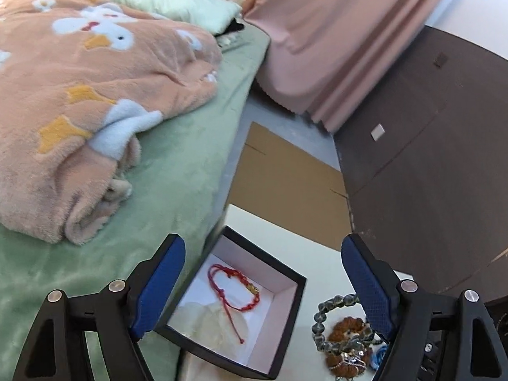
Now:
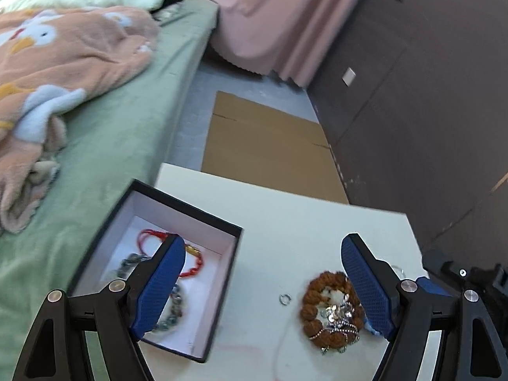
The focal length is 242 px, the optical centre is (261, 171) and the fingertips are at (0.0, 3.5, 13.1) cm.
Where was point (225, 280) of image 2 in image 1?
[292, 318]
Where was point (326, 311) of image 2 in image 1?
[345, 348]
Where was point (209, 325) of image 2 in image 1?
[275, 350]
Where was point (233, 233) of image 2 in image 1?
[295, 279]
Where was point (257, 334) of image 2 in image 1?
[291, 359]
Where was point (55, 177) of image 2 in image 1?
[128, 197]
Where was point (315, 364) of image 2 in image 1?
out of view
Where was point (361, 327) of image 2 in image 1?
[369, 364]
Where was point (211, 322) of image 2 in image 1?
[276, 349]
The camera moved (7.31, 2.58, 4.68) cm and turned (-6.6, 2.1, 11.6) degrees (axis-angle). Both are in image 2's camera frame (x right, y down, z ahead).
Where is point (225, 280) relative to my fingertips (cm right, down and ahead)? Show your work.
Match in image 1: (292, 318)
Lens distortion: too large to triangulate
Depth ≈ 16.4 cm
Right of the camera ≈ -2.7 cm
Down from the camera ≈ 8.1 cm
Offset = (right, down, depth) - fingertips = (-2.7, 8.1, 16.4) - (0.0, 3.5, 13.1) = (-2.7, 4.6, 3.3) cm
Between the fingers? no
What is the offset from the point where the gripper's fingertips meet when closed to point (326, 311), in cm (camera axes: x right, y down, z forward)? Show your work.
Match in image 1: (345, 348)
Lens distortion: too large to triangulate
Depth ≈ 22.7 cm
Right of the camera ≈ 7.1 cm
Down from the camera ≈ 15.4 cm
Offset = (right, down, depth) - fingertips = (7.1, 15.4, 22.7) - (0.0, 3.5, 13.1) = (7.1, 11.9, 9.6) cm
Between the fingers? no
